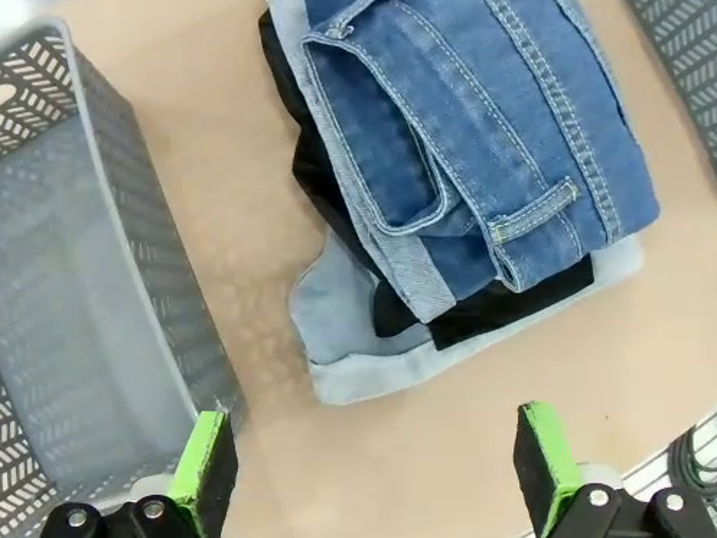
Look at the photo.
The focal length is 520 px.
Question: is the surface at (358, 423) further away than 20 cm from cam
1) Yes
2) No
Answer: 1) Yes

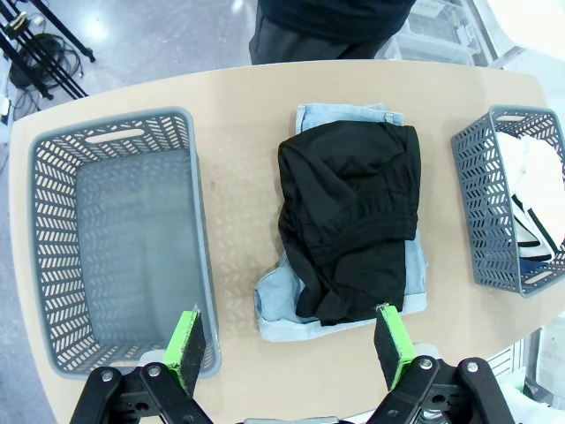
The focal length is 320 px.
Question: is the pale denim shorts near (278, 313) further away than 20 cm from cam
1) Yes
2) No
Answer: 1) Yes

